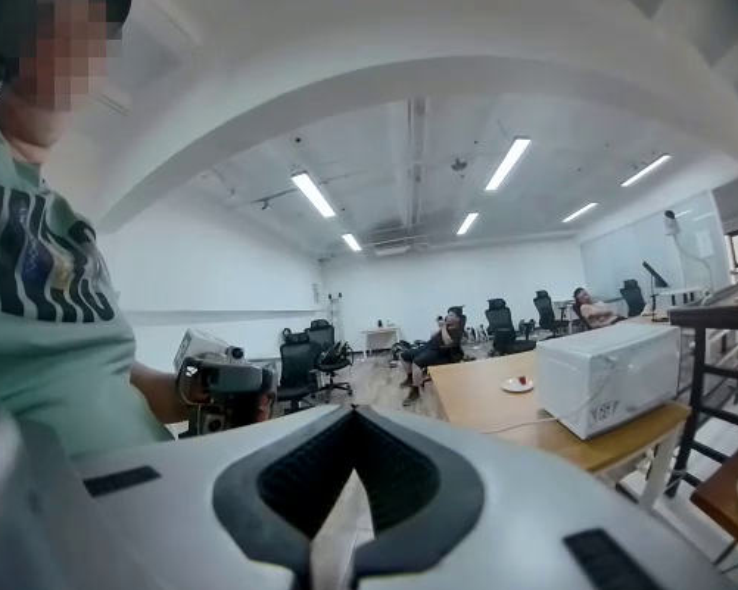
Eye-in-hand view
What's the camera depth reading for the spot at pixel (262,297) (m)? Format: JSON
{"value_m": 3.76}
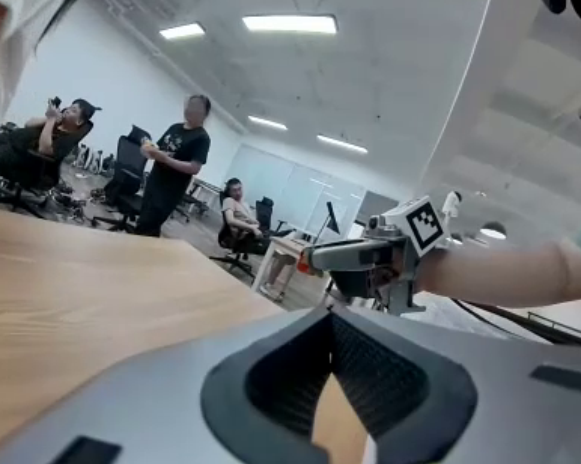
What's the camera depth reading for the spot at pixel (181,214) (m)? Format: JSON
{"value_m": 4.40}
